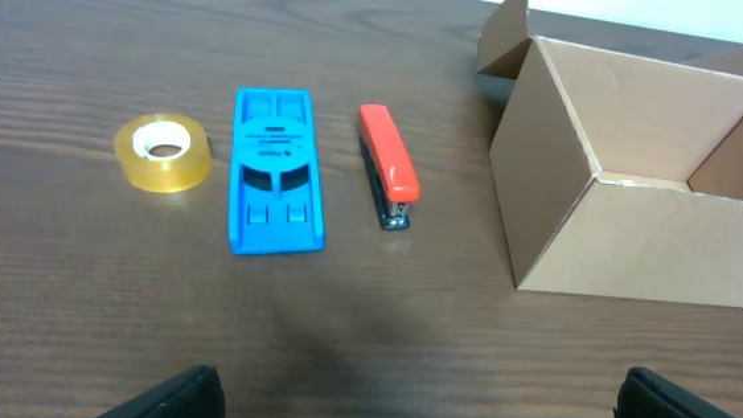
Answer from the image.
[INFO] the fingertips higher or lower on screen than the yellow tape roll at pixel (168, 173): Lower.
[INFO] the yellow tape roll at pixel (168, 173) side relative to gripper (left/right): Left.
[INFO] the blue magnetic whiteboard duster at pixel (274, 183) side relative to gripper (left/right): Left.
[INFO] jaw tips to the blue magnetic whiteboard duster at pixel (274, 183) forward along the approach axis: 0.177 m.
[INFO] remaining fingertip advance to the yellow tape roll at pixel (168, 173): 0.177 m.
